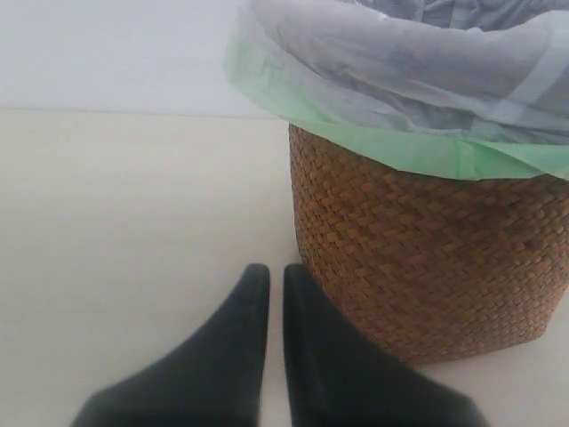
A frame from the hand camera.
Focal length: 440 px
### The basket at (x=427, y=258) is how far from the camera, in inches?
9.7in.

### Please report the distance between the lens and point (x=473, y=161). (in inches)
7.4in.

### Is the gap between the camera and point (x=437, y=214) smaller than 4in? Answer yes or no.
No.

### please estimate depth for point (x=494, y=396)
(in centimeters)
29.6cm.

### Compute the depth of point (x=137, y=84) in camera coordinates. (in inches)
24.8in.

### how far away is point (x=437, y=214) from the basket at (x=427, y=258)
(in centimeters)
3.3cm.

